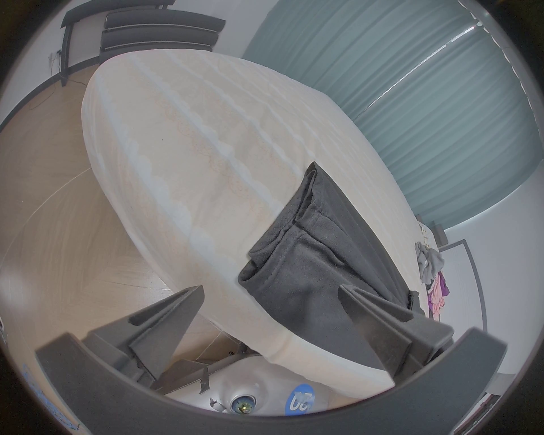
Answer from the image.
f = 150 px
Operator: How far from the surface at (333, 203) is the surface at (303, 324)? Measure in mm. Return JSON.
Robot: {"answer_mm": 142}
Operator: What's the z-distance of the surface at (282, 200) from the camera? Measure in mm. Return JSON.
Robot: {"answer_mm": 158}
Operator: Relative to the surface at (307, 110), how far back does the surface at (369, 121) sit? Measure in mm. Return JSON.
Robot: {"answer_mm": 764}
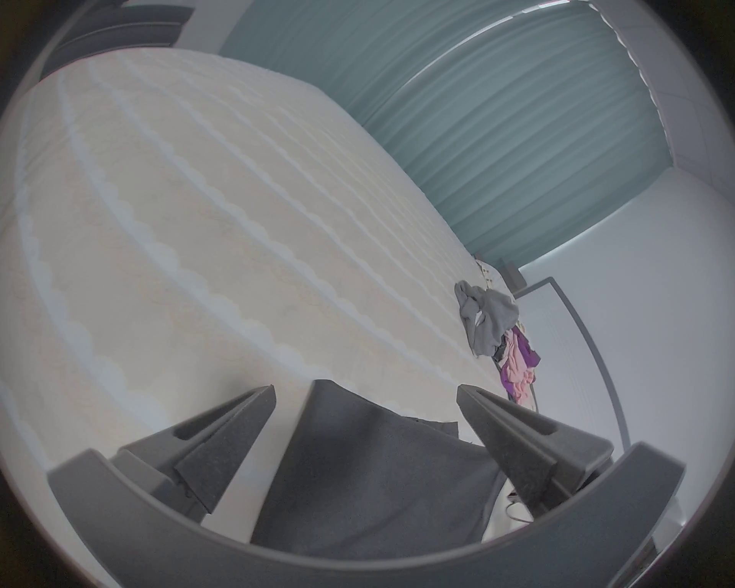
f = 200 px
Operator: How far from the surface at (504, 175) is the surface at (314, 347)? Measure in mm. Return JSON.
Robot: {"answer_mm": 1635}
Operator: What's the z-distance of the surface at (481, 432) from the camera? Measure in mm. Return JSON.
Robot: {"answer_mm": 68}
